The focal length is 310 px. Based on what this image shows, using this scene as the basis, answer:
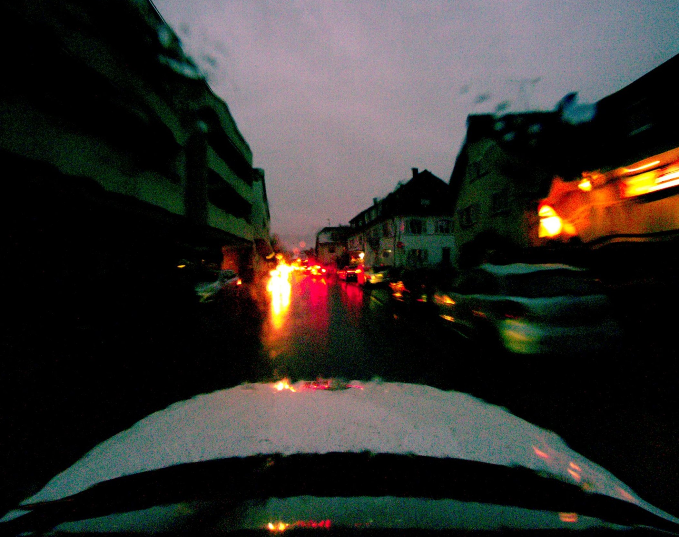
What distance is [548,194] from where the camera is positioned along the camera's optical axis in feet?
40.1

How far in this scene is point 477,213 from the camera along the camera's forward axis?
65.6ft

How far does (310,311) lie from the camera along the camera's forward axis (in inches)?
403

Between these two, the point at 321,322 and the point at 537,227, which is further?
the point at 537,227

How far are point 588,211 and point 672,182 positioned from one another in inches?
121

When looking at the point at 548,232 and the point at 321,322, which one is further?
the point at 548,232

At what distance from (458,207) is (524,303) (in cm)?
2034

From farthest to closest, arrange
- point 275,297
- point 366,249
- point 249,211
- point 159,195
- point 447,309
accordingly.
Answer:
point 275,297 → point 366,249 → point 249,211 → point 159,195 → point 447,309

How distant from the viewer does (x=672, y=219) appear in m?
8.73

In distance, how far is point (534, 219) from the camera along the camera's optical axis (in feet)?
49.4

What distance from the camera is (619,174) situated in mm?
9654

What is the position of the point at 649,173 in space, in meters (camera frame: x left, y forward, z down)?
(-8.52, 9.10, -2.61)

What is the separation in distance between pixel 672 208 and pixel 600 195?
230 cm

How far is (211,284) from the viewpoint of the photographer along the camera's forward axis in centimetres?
1232

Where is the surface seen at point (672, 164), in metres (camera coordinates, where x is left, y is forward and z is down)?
(-8.51, 8.48, -2.64)

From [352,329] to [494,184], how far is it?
14.7 meters

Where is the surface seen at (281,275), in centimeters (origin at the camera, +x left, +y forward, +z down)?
(804, 4235, 97)

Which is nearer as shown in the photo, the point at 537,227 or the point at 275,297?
the point at 537,227

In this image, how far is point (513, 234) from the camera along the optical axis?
16.3 m

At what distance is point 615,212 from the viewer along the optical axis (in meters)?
12.6

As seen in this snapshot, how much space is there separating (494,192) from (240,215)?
716 inches

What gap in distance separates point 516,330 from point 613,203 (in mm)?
9425

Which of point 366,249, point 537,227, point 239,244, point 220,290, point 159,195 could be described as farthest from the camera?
point 366,249
